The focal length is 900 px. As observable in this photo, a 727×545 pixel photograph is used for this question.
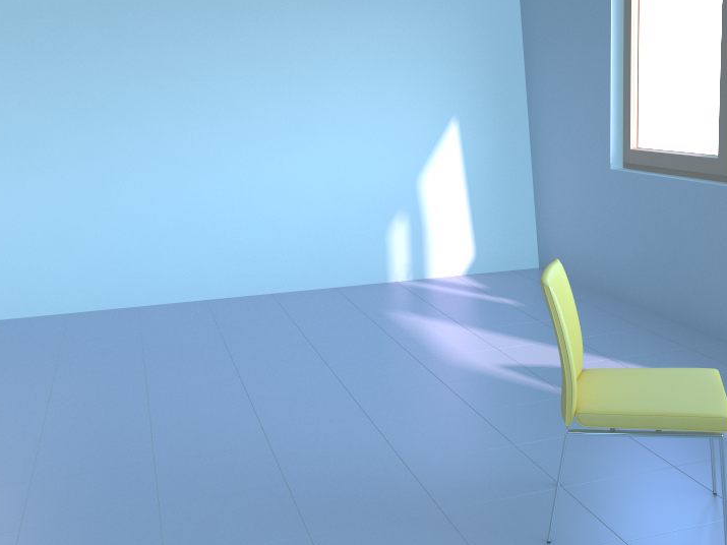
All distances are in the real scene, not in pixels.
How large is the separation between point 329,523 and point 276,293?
9.95 feet

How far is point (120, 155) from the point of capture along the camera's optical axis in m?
5.19

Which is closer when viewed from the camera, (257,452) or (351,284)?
(257,452)

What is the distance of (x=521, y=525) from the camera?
2483 mm

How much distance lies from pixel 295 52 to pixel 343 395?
8.31ft

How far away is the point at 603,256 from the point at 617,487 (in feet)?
8.27

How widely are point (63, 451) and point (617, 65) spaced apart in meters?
3.32

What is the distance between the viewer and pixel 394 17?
5518 millimetres

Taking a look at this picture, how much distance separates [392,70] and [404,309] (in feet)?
5.12

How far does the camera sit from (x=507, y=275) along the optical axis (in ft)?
18.6

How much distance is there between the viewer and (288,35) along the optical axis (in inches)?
211

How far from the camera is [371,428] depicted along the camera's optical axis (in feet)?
10.7

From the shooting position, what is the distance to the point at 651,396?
2348 mm

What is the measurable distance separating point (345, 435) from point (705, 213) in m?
2.03

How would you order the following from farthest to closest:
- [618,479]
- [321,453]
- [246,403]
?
[246,403] → [321,453] → [618,479]

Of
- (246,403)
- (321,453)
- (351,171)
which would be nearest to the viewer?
(321,453)

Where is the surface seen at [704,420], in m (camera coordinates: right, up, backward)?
(0.84, -0.37, -2.19)

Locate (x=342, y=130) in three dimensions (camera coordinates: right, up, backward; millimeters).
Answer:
(-127, 859, -5475)

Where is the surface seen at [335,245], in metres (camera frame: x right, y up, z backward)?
(-0.17, 0.17, -5.54)

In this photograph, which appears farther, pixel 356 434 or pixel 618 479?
pixel 356 434

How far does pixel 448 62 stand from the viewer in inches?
221

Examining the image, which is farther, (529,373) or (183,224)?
(183,224)

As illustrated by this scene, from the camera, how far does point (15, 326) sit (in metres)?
5.04
